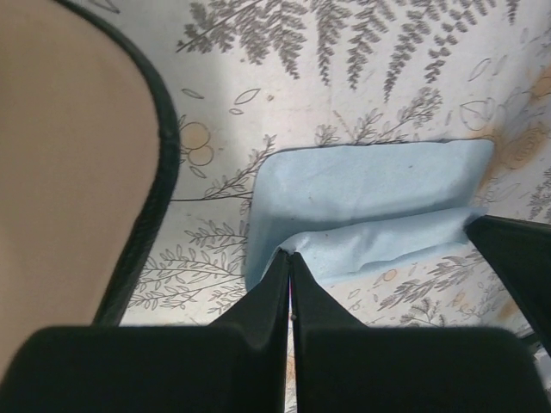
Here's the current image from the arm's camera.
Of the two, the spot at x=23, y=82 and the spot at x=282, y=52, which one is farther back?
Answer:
the spot at x=282, y=52
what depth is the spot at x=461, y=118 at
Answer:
roughly 17.2 cm
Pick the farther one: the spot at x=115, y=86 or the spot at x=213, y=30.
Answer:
the spot at x=213, y=30
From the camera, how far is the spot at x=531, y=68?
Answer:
roughly 17.3 cm
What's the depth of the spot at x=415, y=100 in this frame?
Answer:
roughly 15.5 cm
